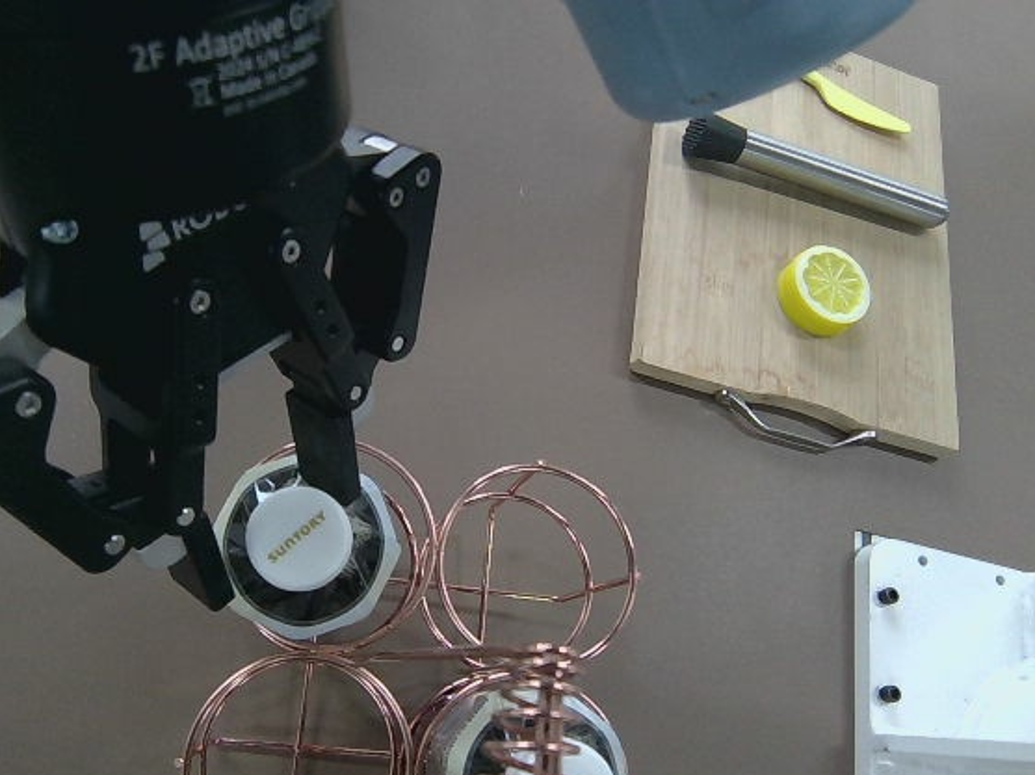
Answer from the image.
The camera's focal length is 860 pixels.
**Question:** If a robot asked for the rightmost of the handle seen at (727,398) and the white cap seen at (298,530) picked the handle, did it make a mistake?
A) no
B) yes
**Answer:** A

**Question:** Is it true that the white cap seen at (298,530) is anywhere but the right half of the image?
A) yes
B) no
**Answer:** A

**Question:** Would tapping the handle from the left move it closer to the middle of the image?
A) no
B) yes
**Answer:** A

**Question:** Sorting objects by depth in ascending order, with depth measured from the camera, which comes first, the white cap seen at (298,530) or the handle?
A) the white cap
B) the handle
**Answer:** A

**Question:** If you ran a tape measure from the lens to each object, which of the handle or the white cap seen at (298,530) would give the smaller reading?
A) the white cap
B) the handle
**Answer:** A

